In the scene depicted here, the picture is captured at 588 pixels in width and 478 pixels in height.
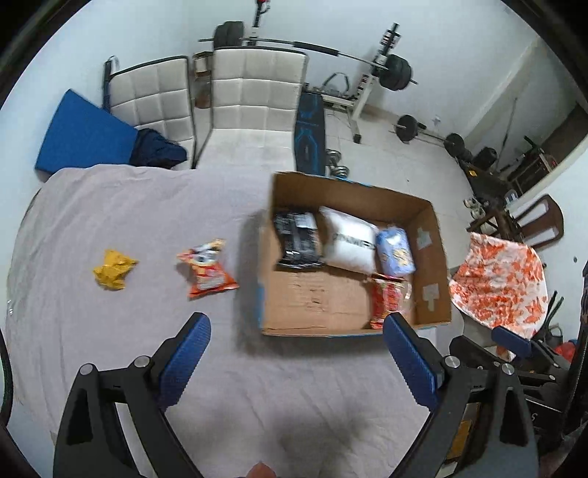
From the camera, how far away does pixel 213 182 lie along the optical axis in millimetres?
453

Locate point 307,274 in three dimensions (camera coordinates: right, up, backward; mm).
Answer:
(22, -47, -416)

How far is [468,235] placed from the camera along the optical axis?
161.7 cm

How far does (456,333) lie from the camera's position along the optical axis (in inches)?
29.68

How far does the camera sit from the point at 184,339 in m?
0.084

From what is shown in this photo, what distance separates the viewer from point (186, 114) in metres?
0.772

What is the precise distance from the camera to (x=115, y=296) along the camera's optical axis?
326 mm

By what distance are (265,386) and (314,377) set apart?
0.279 feet

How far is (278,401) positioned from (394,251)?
36.4cm

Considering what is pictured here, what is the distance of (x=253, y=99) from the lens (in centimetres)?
83.4

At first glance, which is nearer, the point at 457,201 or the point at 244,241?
the point at 244,241

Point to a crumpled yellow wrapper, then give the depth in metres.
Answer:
(114,271), 0.314 metres

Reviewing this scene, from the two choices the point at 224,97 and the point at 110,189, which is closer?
the point at 110,189

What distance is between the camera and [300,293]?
1.314ft

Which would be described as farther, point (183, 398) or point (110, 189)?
point (110, 189)

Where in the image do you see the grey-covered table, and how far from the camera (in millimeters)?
[128,220], 385 millimeters

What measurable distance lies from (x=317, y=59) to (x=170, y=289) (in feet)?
6.678

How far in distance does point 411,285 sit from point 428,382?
439mm

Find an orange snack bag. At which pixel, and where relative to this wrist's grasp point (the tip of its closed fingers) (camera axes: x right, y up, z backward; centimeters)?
(207,270), offset (-14.1, 0.1, -21.3)

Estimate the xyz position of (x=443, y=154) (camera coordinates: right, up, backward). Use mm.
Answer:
(1721, 1107, -2051)
